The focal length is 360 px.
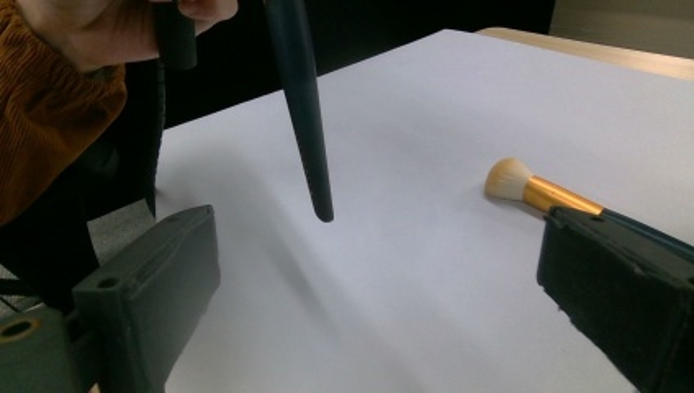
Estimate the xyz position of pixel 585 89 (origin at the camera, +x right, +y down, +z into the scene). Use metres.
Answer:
(0.244, -0.109, 0.361)

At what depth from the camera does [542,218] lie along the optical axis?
240 mm

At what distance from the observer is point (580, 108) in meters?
0.335

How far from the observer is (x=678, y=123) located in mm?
290

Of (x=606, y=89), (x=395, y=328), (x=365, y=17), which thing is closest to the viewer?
(x=395, y=328)

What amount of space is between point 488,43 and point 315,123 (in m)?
0.460

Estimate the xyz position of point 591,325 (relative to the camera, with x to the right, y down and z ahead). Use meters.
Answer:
(0.053, 0.028, 0.076)

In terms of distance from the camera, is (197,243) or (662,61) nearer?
(197,243)

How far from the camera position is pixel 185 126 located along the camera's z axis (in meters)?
0.487

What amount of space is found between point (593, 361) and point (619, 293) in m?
0.132

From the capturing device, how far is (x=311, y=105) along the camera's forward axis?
0.482ft

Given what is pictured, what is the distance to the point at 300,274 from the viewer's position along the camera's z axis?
243mm

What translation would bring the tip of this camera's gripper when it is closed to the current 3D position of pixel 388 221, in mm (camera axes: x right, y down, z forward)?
(23, 13, 154)

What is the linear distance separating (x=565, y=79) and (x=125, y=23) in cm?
41.2

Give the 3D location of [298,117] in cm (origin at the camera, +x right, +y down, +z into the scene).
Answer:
(-2.0, -3.3, 14.8)

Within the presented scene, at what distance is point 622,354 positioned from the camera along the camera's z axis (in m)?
0.069

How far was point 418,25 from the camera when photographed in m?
1.108

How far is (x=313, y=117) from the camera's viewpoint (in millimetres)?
149

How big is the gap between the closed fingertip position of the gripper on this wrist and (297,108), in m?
0.062

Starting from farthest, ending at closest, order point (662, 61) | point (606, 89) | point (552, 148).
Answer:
point (662, 61) → point (606, 89) → point (552, 148)

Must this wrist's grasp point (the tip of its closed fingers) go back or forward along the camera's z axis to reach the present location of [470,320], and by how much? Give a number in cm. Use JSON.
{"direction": "forward", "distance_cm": 8.2}

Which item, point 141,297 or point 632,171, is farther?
point 632,171

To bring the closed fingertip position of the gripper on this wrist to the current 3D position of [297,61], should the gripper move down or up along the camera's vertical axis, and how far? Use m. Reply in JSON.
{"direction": "up", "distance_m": 0.059}

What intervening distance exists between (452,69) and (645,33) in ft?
4.158

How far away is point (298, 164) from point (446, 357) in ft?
0.748

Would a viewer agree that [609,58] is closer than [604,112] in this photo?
No

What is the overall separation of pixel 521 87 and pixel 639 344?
1.252ft
